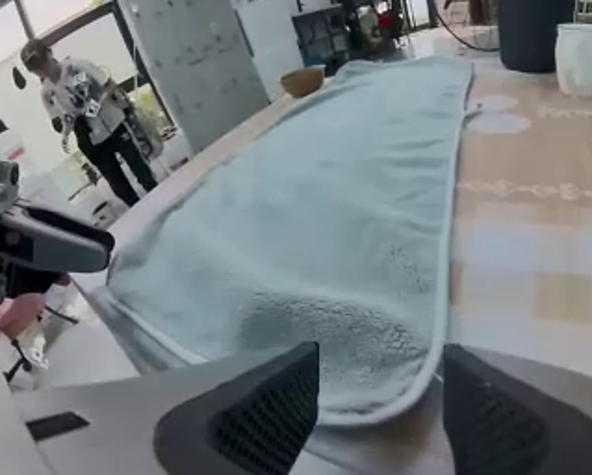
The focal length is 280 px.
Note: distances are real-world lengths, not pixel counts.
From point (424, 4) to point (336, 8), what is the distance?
2.64 m

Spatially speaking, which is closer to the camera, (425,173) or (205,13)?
(425,173)

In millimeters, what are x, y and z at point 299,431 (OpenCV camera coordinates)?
(-2, 73, 97)

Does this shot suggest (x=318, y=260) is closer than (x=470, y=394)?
No

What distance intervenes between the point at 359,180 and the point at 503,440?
0.21 metres

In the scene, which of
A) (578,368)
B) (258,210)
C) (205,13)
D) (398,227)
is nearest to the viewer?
(578,368)

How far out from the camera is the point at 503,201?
0.526ft

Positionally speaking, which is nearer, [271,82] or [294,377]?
[294,377]

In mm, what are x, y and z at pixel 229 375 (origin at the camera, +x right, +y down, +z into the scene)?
(-22, 42, 85)

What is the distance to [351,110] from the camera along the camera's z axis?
396 millimetres

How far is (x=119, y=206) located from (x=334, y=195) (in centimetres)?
311.7

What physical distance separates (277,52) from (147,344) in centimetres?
316.2

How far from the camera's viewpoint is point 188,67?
2.37 metres

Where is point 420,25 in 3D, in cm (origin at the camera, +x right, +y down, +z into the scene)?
(210.8, -401.8, 399.6)

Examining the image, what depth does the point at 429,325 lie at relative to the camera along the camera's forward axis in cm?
12.1

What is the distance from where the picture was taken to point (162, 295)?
22.5 centimetres

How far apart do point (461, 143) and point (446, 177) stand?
7.1cm

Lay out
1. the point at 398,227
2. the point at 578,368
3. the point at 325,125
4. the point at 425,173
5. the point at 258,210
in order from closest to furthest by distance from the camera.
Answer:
the point at 578,368 → the point at 398,227 → the point at 425,173 → the point at 258,210 → the point at 325,125

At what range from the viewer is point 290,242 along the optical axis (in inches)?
8.23

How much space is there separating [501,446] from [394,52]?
4.11 m

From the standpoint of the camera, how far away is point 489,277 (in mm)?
128

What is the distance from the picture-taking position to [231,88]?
262.6 centimetres

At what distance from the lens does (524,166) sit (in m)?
0.17
